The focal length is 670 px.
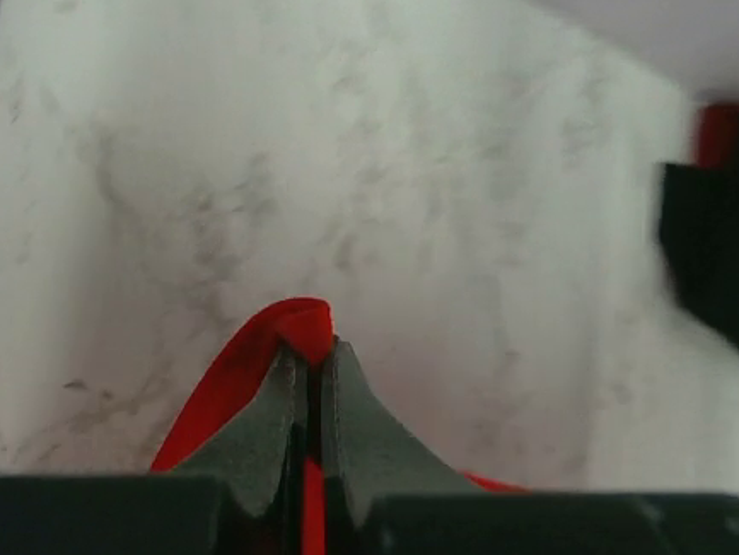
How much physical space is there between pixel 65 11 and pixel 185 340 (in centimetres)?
20.4

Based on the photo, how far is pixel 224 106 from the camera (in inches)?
16.53

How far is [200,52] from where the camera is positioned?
1.347ft

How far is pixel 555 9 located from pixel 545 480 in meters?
0.404

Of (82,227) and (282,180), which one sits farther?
(282,180)

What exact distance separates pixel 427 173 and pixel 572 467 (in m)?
0.296

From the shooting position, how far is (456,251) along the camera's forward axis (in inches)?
20.71

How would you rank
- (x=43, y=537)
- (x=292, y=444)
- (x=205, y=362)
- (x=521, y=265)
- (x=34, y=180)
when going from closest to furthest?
(x=43, y=537) → (x=292, y=444) → (x=34, y=180) → (x=205, y=362) → (x=521, y=265)

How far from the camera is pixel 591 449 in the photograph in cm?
61.6

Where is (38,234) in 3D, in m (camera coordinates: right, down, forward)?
(-0.186, -0.024, 0.362)

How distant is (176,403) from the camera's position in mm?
407

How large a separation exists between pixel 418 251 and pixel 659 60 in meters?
0.344

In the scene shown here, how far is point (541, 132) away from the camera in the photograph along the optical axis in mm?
574

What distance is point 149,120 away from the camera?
0.394 m

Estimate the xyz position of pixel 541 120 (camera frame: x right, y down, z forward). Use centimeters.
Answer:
(14.5, -13.3, 57.4)

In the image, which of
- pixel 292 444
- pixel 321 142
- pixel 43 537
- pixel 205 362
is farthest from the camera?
pixel 321 142

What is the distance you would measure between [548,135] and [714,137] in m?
0.243

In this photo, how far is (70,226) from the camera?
371 millimetres

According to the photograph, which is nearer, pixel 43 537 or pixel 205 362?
pixel 43 537

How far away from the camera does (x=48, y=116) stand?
14.30 inches

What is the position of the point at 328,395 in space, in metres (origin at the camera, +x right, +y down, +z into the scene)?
(-0.007, 0.019, 0.109)

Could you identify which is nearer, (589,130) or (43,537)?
(43,537)

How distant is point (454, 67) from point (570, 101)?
5.16 inches
